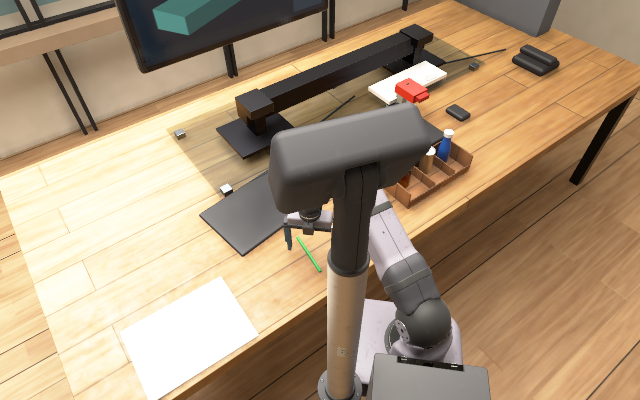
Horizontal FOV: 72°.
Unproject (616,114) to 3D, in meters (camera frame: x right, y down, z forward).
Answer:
(1.522, -0.439, 2.267)

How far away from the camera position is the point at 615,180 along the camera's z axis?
267.2 cm

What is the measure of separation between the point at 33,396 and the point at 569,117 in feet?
8.433

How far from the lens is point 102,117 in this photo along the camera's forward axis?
3108 millimetres

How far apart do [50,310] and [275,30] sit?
283.8cm

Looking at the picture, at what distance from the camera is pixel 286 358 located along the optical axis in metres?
1.960

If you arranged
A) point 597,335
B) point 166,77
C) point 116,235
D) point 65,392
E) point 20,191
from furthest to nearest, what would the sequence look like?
point 166,77 > point 597,335 > point 65,392 > point 20,191 > point 116,235

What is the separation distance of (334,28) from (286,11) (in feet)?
7.909

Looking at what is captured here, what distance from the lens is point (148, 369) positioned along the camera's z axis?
46.58 inches

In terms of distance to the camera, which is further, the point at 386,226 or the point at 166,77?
the point at 166,77

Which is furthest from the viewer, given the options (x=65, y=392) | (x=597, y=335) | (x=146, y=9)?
(x=597, y=335)

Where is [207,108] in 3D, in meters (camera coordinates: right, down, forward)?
(-0.501, -0.408, 1.969)

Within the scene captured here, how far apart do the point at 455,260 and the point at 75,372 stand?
1764 mm

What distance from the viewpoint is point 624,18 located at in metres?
3.322

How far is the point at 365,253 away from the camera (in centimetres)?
51.4

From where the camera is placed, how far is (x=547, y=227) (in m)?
2.437

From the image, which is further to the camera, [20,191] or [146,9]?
[20,191]

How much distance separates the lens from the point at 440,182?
1.595m

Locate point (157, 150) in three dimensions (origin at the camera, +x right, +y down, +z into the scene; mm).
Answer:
(-656, -200, 1784)

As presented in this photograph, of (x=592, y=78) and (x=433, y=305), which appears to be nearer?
(x=433, y=305)

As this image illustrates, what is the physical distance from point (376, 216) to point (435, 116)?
118.7 centimetres

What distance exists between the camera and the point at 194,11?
1327mm

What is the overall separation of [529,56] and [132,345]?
6.886ft
